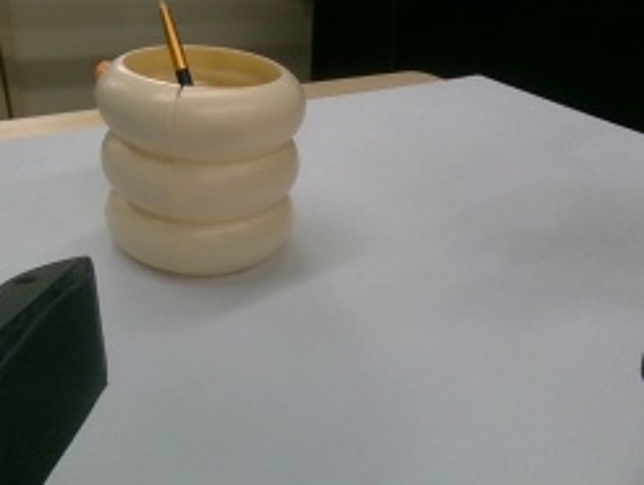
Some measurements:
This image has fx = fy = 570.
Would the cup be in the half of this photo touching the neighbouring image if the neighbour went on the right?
No

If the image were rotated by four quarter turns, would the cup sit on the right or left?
Left

